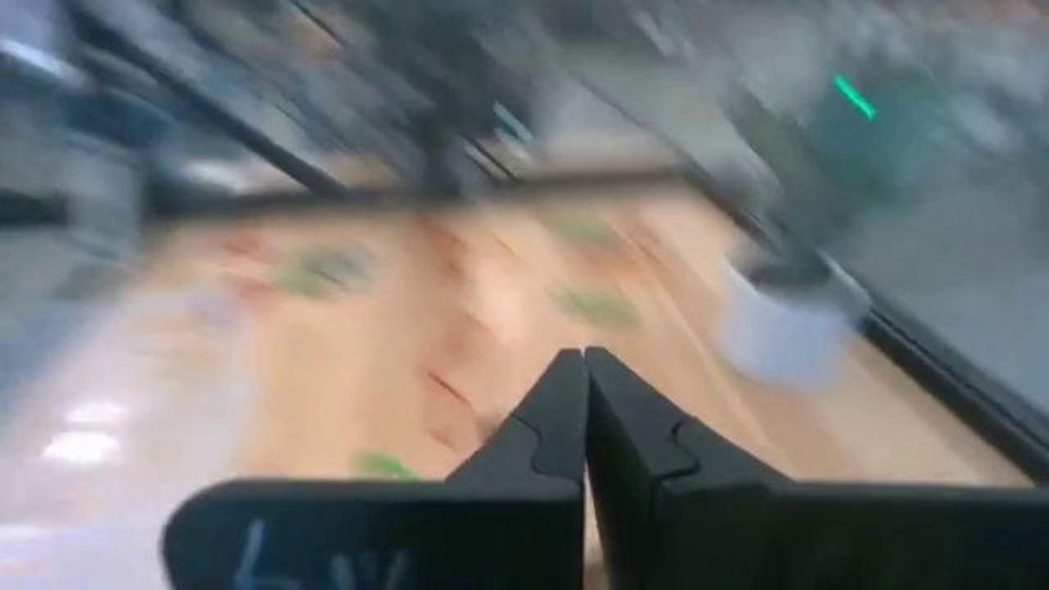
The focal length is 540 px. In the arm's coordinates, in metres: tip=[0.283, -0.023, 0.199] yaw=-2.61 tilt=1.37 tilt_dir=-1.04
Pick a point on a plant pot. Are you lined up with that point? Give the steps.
Plant pot: at (789, 326)
Spot straight below the gripper: below the image
Offset right in the image ≈ 0.187 m
Offset up in the image ≈ 0.241 m
Image right, in the arm's axes = (cos(yaw), sin(yaw)) = (cos(-2.61), sin(-2.61)) = (-0.862, -0.507)
Image up, in the arm's axes = (-sin(yaw), cos(yaw)) = (0.507, -0.862)
Move = offset right × image right + offset up × image up = 0.187 × (-0.862, -0.507) + 0.241 × (0.507, -0.862) = (-0.039, -0.303) m
Target = tip + move = (0.283, -0.023) + (-0.039, -0.303) = (0.244, -0.326) m
Distance to move = √((-0.039)² + (-0.303)²) = 0.305 m
Lined up (within 0.02 m)? 0.305 ≥ 0.02, so no
